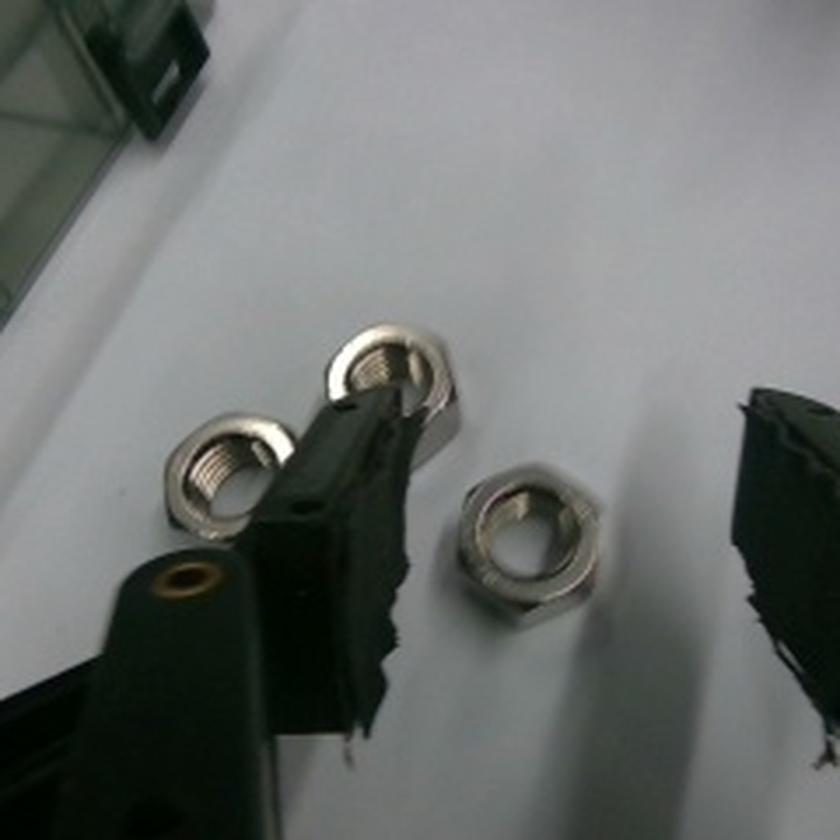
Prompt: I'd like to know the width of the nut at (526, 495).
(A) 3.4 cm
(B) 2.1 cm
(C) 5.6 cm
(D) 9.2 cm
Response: B

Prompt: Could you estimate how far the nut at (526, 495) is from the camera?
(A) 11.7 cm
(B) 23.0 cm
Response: A

